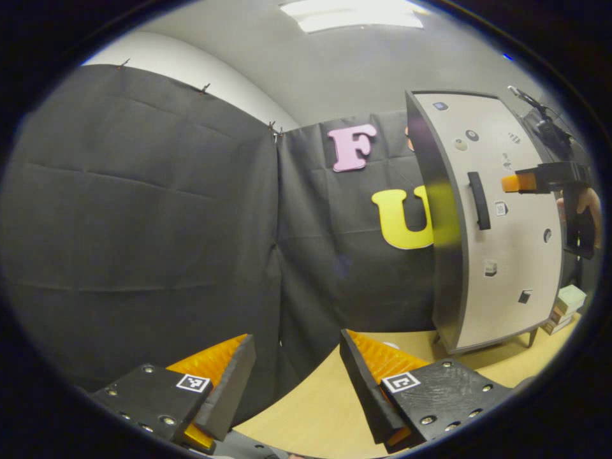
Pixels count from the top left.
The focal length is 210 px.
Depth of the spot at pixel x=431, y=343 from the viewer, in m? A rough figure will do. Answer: 0.62 metres
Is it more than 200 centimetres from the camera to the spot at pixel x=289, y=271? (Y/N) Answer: N
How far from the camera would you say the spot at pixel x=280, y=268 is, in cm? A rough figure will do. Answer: 113 centimetres
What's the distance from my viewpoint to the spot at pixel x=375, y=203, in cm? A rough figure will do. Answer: 99 centimetres
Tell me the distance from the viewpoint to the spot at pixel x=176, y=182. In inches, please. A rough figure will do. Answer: 26 inches
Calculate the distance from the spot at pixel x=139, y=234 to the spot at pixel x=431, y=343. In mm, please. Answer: 1225 millimetres
